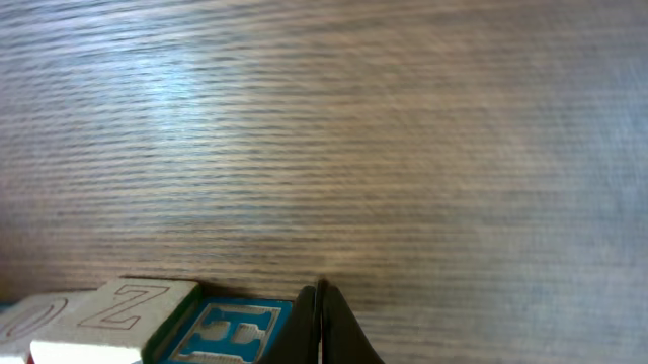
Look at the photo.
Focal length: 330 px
Q1. Check whether the distance from the camera to pixel <413, 78> is below 5 inches. (Y/N)
A1. Y

Q2. Of pixel <54, 233> and pixel <281, 72>, which is a longer way from the camera?
A2. pixel <54, 233>

Q3. I need to know: is pixel <186, 130> over 2 inches from the camera? (Y/N)
A3. Y

